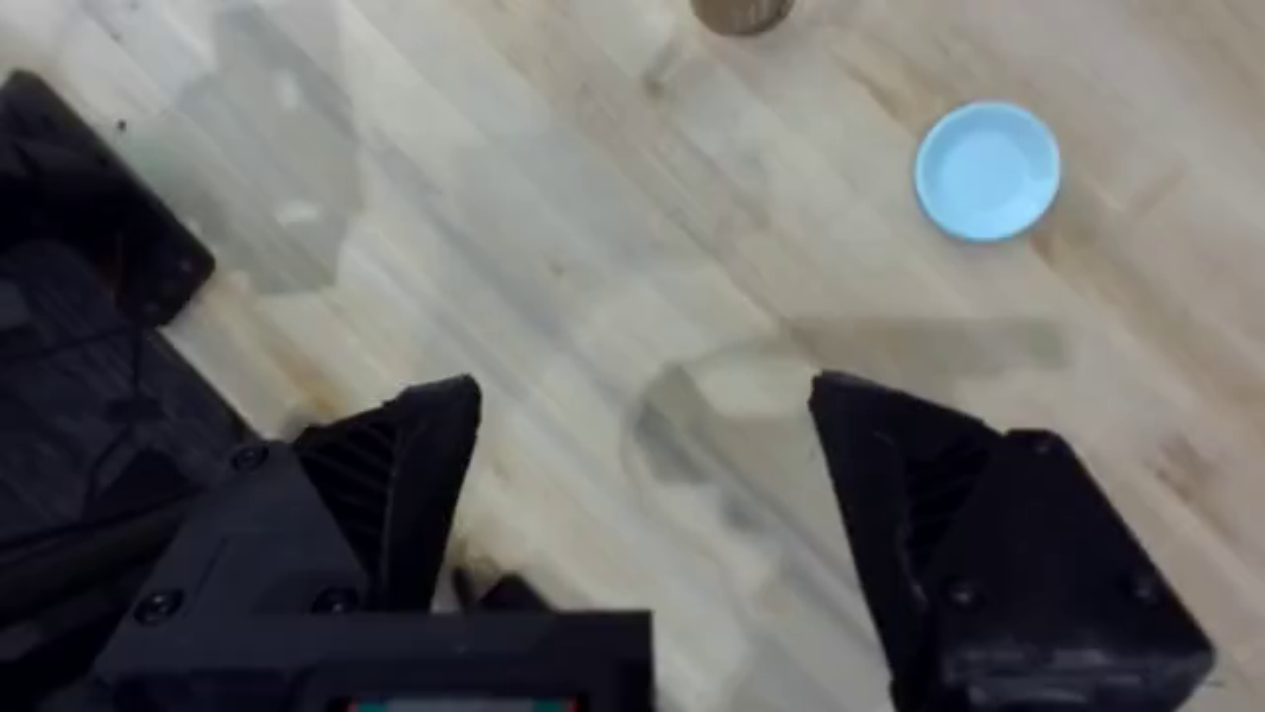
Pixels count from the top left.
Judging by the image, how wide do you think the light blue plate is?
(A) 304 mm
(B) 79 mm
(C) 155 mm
B
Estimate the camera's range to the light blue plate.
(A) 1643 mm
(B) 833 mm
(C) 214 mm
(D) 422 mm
D
